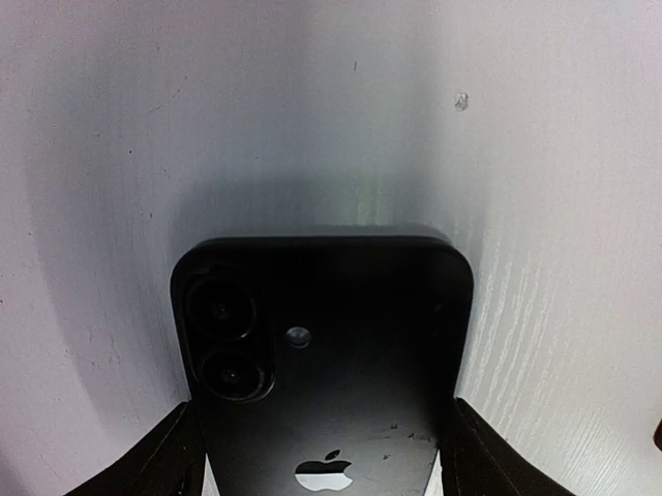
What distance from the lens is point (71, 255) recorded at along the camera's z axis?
7.9 cm

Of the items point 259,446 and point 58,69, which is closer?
point 58,69

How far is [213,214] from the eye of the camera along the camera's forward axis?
0.077 meters

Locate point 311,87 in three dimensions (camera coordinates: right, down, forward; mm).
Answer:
(-2, -33, 70)

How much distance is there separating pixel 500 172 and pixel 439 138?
0.058 feet

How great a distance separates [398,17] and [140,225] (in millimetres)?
77

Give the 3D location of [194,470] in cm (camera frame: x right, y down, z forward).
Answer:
(-3.6, 6.5, 8.2)

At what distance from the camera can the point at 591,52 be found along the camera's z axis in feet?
0.217

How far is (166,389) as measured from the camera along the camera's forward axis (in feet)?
0.295

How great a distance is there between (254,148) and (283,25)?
2.8 centimetres

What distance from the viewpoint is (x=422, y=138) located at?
0.240 feet

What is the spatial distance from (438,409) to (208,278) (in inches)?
2.70

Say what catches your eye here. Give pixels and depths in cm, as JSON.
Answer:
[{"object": "black phone", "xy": [331, 341], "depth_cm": 7.7}]

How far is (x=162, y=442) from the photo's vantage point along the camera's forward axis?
68 millimetres

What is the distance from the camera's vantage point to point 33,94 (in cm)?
6.6

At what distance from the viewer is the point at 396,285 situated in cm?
7.5
